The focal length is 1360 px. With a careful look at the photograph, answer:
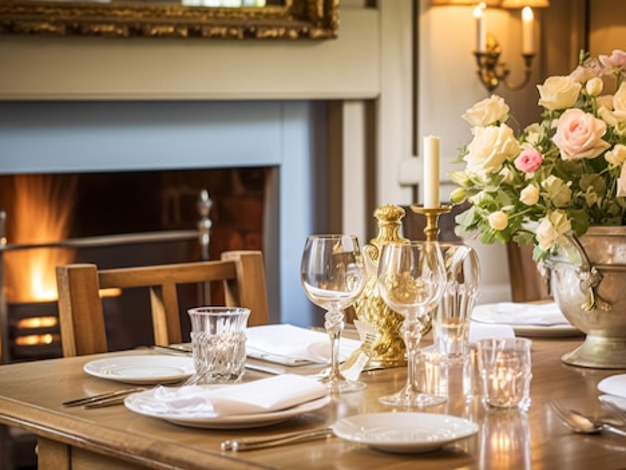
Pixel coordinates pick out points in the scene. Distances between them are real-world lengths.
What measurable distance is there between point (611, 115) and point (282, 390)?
71cm

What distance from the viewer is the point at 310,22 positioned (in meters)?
4.14

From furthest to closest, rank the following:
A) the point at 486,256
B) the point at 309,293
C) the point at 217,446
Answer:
the point at 486,256 → the point at 309,293 → the point at 217,446

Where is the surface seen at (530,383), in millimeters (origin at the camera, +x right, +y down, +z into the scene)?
(323, 220, 2018)

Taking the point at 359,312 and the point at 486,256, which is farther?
the point at 486,256

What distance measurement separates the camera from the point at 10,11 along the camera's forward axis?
3.65 metres

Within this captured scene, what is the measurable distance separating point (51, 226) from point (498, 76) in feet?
5.32

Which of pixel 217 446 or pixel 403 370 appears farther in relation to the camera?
pixel 403 370

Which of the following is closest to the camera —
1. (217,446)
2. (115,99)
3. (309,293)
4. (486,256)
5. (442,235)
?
(217,446)

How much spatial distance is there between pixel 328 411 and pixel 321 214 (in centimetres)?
263

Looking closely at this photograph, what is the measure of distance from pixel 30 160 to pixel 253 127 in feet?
2.43

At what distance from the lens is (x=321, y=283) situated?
2047mm

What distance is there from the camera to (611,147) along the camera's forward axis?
2147mm

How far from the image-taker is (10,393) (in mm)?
1978

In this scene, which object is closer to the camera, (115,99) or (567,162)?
(567,162)

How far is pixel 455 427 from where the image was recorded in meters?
1.63

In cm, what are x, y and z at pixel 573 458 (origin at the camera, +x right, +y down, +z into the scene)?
(30, 26, 157)

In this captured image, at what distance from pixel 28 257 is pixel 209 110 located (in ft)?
2.30

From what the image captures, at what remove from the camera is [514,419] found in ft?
5.82

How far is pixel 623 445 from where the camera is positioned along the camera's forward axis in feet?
5.37

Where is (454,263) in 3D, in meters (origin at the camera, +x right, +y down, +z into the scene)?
(0.21, 0.04, 2.05)

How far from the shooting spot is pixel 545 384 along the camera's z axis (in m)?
2.02

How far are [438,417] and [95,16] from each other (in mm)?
2398
